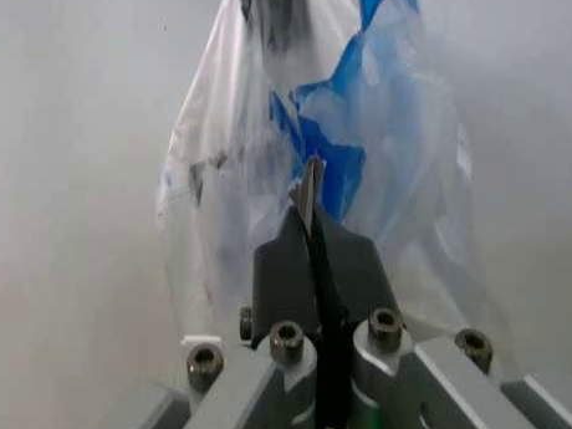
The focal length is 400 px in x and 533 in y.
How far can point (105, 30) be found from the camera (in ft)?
1.34

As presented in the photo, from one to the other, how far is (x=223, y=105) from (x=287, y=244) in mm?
238

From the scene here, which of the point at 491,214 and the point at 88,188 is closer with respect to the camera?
the point at 491,214

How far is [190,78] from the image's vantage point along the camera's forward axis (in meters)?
0.39

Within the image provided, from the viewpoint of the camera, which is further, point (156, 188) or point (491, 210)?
point (156, 188)

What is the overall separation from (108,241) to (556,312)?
45.4cm

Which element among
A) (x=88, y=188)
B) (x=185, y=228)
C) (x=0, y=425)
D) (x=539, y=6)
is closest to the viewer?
(x=539, y=6)

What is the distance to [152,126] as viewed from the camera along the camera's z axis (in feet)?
1.37

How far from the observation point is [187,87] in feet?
1.30

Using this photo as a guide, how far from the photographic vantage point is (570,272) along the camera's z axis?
1.076ft

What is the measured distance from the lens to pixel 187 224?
373 mm

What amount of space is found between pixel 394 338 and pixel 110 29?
41.3cm

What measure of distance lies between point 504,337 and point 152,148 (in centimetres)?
36.3

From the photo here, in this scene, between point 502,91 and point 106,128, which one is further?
point 106,128

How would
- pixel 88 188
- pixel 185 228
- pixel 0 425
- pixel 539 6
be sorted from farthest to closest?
pixel 0 425 > pixel 88 188 > pixel 185 228 > pixel 539 6

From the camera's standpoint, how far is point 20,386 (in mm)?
583

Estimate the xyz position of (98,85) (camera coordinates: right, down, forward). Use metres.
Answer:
(-0.204, -0.105, 0.426)

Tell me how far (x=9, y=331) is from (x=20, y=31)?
32.8 cm

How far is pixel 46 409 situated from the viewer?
575 millimetres

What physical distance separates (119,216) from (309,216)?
1.234 ft

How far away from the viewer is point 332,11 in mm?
299

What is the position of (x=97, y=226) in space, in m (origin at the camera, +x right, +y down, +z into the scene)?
(-0.227, 0.011, 0.468)

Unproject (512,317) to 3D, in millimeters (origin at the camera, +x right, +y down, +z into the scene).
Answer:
(191, 66, 347)
